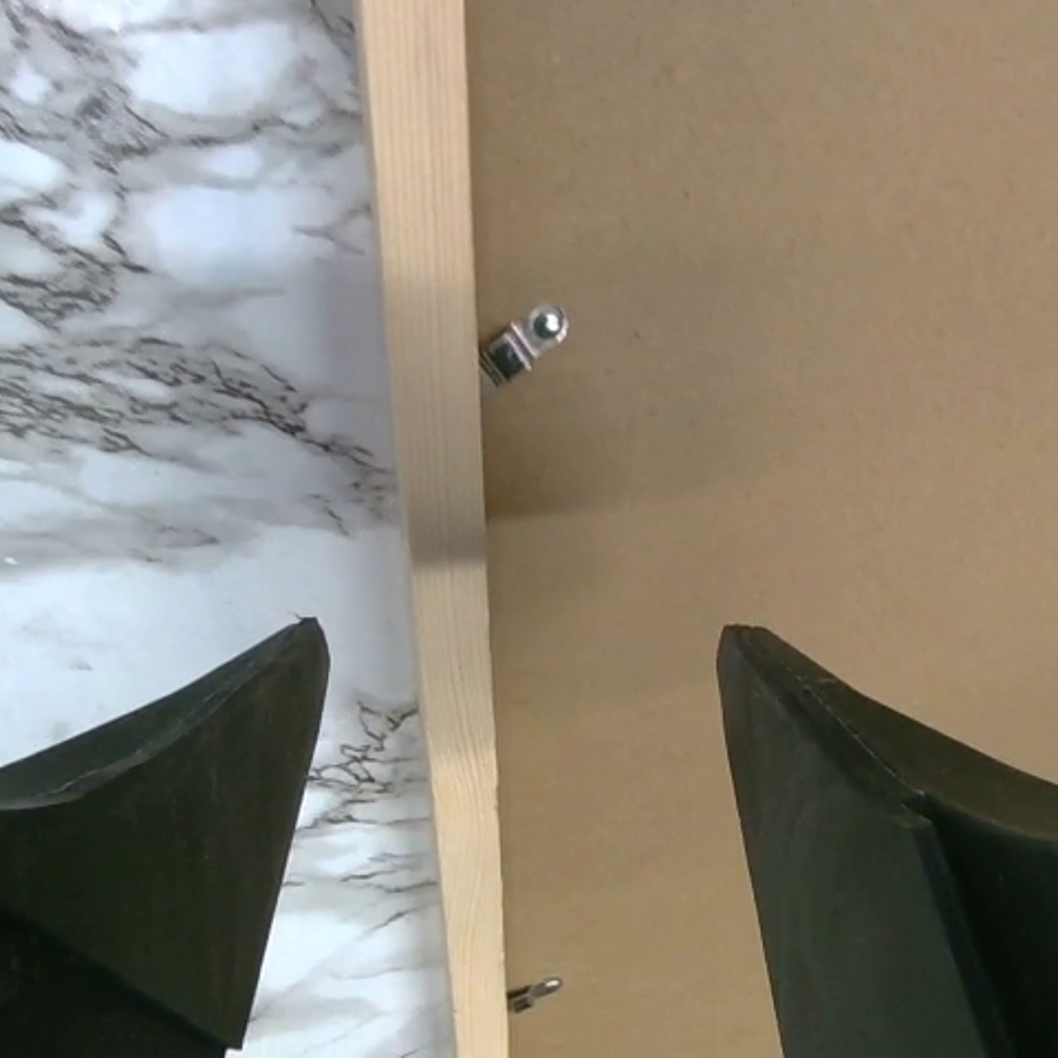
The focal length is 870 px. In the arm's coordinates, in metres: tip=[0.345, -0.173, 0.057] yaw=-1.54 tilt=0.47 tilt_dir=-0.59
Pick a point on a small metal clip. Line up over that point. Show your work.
Small metal clip: at (512, 353)
Going straight down, the gripper lands at: (497, 576)
Offset right in the image ≈ 0.007 m
Offset up in the image ≈ 0.041 m
Image right, in the arm's axes = (cos(yaw), sin(yaw)) = (cos(-1.54), sin(-1.54)) = (0.031, -1.000)
Image up, in the arm's axes = (-sin(yaw), cos(yaw)) = (1.000, 0.031)
Move = offset right × image right + offset up × image up = 0.007 × (0.031, -1.000) + 0.041 × (1.000, 0.031) = (0.041, -0.006) m
New position = tip + move = (0.345, -0.173) + (0.041, -0.006) = (0.386, -0.179) m
Distance to move = √(0.041² + (-0.006)²) = 0.041 m
Lined up before moving (within 0.02 m)? 0.041 ≥ 0.02, so no
